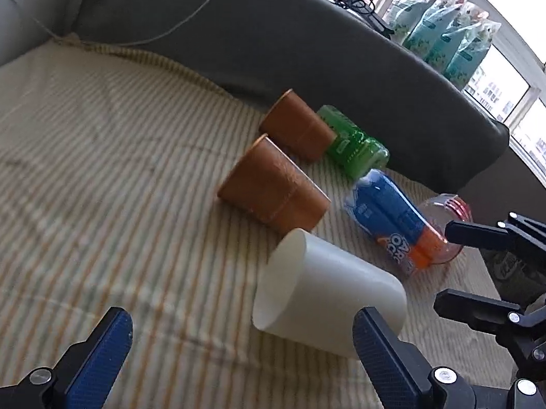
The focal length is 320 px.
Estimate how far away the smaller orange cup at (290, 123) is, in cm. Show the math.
Actual size ~ 8.6 cm
Edge pixels: (271, 108), (326, 151)
Apparent size = sqrt((326 - 271)**2 + (151 - 108)**2) = 70 px
Distance = focal length * actual size / apparent size = 320 * 8.6 / 70 = 39.3 cm
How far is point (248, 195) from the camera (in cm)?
27.9
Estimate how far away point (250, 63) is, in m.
0.461
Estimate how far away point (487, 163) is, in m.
0.511
